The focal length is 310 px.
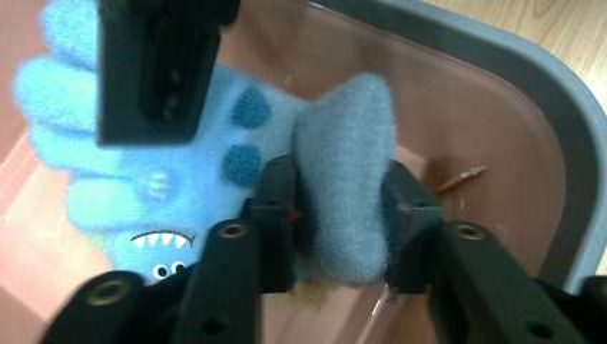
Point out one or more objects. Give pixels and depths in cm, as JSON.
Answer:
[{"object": "fluffy blue glove", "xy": [178, 178], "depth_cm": 10.9}, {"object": "small brown stick", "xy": [461, 175], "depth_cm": 13.5}, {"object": "pink tray", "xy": [544, 108], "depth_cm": 8.7}]

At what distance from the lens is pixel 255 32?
14.4 centimetres

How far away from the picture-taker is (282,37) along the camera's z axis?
13.6 cm

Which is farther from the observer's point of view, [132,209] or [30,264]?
[30,264]

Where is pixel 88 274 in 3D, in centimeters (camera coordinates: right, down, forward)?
(-11.9, 5.6, 17.1)

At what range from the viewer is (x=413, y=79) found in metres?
0.115

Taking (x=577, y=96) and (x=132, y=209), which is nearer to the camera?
(x=577, y=96)

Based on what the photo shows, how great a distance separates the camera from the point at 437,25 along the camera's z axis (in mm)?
90

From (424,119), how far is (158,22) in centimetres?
10.6

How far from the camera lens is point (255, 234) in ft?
0.227

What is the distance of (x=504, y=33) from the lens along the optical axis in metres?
0.086

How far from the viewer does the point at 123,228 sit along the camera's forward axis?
4.31 inches

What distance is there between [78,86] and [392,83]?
10.6 cm

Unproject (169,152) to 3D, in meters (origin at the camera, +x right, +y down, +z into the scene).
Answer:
(-0.046, -0.007, 0.107)

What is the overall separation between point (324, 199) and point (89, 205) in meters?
0.084

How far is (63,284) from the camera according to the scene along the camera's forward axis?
0.561 ft

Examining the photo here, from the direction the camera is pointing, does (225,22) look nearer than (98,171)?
Yes

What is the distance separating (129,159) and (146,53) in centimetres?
4.8
